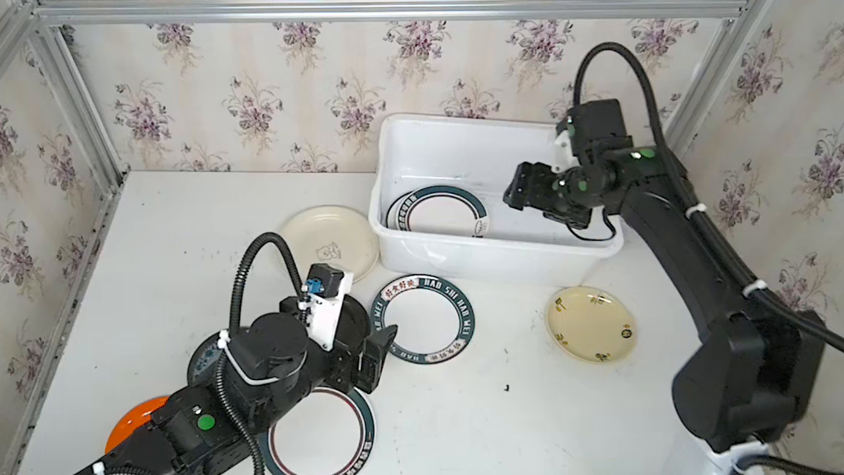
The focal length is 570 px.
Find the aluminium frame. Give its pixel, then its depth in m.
(737, 7), 0.988 m
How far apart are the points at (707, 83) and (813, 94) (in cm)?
22.3
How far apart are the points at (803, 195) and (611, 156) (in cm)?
49.4
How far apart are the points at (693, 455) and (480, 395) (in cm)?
39.9
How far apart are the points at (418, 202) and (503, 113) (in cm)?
26.5
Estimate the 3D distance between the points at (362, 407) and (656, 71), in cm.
84.7
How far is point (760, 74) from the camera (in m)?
0.993
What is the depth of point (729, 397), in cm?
49.3
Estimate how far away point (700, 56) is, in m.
1.084
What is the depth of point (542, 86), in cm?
115.0
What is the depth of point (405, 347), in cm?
96.2
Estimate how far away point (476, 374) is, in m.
0.944
